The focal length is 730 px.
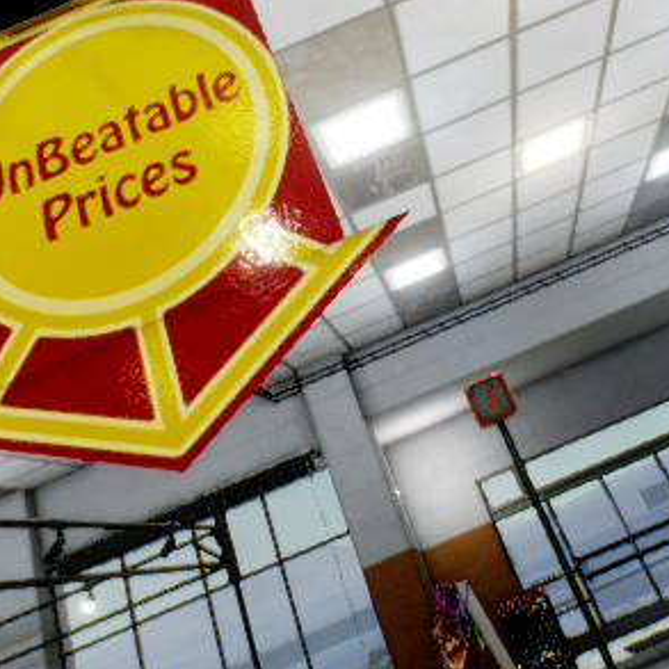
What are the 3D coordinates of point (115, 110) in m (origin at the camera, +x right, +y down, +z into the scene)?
(-0.33, -0.34, 1.08)

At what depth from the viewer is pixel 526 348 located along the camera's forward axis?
10.8m

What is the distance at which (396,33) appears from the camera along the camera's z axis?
4731 mm

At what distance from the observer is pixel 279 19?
4251mm

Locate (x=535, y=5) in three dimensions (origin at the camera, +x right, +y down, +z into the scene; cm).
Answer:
(148, -242, 494)

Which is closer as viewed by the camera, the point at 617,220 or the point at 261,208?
the point at 261,208

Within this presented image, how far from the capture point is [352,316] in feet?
32.5

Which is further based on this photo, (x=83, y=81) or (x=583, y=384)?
(x=583, y=384)

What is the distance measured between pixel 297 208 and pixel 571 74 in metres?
5.88

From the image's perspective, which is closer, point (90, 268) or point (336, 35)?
point (90, 268)

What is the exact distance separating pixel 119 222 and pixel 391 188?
6.04 meters

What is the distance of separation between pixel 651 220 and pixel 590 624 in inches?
344

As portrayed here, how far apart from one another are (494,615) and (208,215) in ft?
43.0

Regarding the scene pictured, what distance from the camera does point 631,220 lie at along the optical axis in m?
10.4

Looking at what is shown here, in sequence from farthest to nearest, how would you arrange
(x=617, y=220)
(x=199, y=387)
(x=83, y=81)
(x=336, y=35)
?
1. (x=617, y=220)
2. (x=336, y=35)
3. (x=83, y=81)
4. (x=199, y=387)

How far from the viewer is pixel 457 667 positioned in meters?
8.95

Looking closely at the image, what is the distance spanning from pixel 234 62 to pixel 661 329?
539 inches

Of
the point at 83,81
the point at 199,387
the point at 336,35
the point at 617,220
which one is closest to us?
the point at 199,387

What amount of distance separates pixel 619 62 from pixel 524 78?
104 cm

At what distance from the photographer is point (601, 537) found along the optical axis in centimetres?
4886

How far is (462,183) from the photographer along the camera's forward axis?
7.31 metres

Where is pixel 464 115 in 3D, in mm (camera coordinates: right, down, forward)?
(1133, -1917, 6060)

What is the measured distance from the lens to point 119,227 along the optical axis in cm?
102
